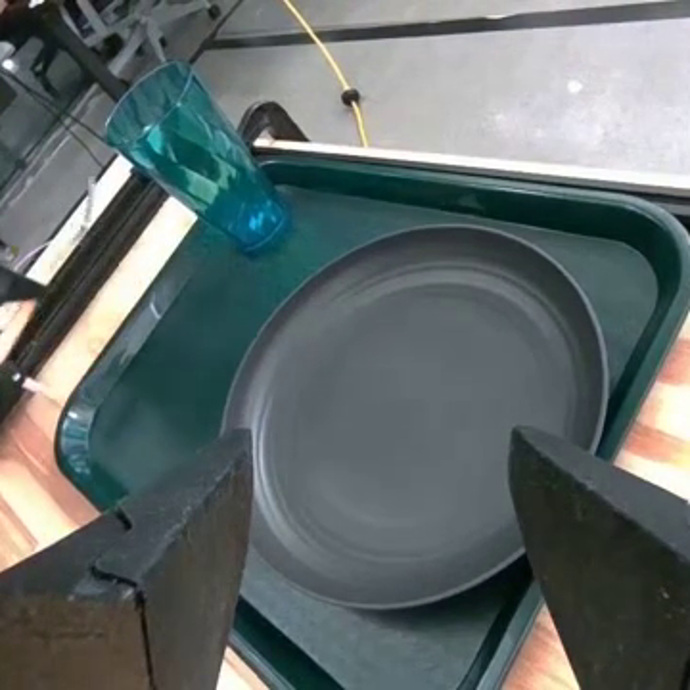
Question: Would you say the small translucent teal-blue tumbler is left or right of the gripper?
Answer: Left

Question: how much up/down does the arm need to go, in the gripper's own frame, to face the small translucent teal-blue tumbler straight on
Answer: Up 44 mm

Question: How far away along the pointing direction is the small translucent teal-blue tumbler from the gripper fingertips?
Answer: 403 mm

